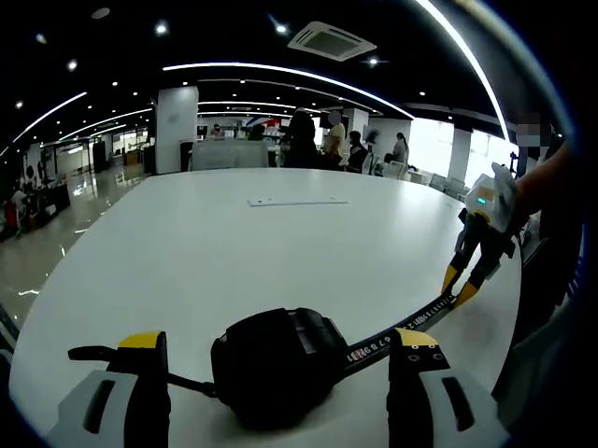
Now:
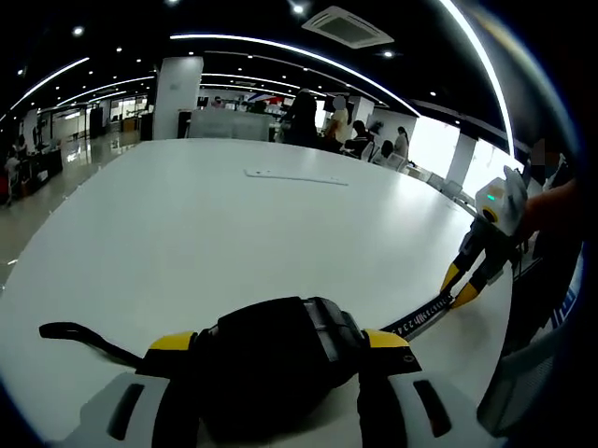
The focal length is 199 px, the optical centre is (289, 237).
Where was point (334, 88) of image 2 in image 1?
[328, 103]
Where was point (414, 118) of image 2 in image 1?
[409, 121]
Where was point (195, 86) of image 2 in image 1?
[193, 115]
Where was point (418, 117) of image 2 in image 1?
[412, 119]
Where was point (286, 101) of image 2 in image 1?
[283, 122]
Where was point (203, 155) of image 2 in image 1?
[207, 187]
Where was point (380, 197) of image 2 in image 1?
[381, 208]
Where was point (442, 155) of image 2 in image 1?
[440, 154]
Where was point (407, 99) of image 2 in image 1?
[400, 103]
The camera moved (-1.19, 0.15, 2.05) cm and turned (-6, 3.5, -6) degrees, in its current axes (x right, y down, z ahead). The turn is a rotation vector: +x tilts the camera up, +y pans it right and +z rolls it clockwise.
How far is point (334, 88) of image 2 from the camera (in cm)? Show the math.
Match in image 1: (328, 103)
Lens distortion: too large to triangulate
Depth by eye ~ 491.7 cm
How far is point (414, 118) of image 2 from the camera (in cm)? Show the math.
Match in image 1: (409, 121)
Lens distortion: too large to triangulate
Depth by eye ~ 440.6 cm
